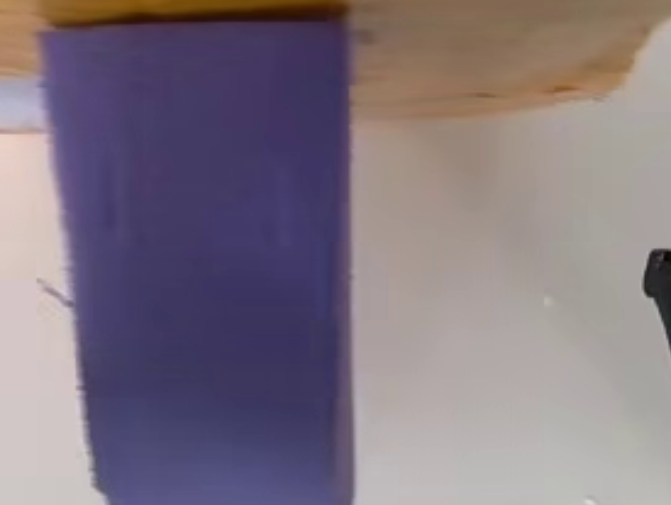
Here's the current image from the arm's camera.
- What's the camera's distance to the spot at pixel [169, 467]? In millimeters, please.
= 85
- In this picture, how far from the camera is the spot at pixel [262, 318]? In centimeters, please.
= 8.1
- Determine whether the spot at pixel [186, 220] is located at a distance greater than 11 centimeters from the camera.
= No.
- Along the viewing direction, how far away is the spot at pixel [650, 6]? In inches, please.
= 3.5
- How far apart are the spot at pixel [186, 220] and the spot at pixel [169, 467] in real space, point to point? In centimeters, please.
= 2.3
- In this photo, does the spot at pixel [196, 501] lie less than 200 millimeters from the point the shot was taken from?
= Yes.
